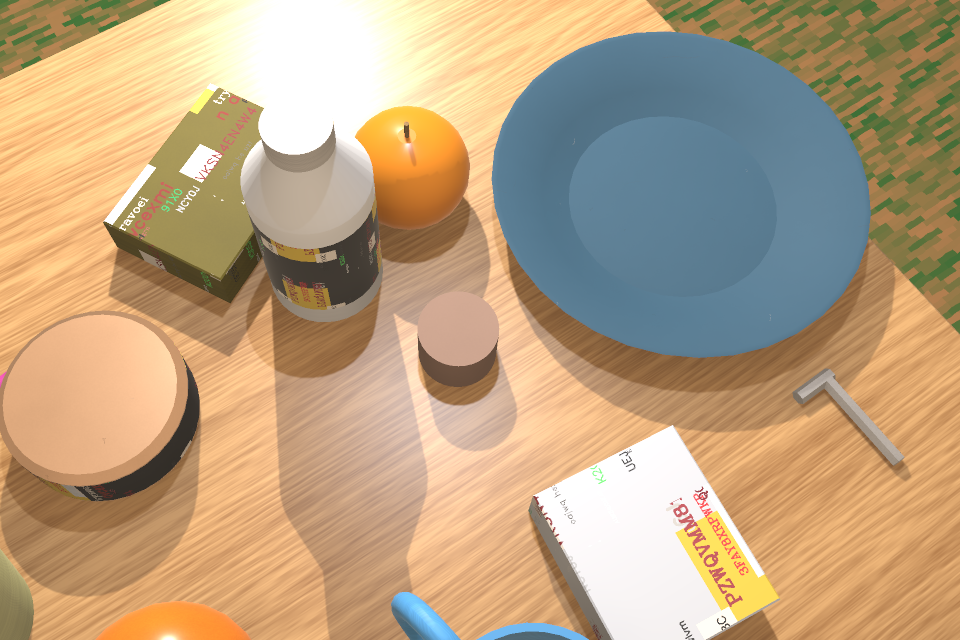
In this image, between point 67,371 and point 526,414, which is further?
point 526,414

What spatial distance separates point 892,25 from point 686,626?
125.1cm

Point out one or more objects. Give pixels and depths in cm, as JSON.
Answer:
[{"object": "hex key", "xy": [850, 408], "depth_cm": 50.9}, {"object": "plate", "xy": [681, 194], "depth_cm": 55.9}]

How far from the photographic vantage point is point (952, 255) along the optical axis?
1.30 m

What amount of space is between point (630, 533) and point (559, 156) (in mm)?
213

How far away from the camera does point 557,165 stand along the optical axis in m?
0.56

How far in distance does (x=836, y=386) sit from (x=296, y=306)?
27.1cm

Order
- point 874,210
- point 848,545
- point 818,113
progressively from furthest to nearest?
point 874,210
point 818,113
point 848,545

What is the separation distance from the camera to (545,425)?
1.660 ft

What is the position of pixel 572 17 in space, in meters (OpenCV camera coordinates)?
(0.055, -0.179, 0.612)

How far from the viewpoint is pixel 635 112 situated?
57.9cm

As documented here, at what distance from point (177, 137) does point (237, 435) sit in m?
0.16

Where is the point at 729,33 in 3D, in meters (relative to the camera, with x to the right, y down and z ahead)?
(0.347, -0.398, 1.436)

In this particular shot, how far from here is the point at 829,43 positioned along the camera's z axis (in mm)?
1435

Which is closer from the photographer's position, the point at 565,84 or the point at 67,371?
the point at 67,371

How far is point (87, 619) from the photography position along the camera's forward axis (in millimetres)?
460

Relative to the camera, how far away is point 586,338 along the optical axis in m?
0.53

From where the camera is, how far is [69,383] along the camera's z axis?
46.9 cm
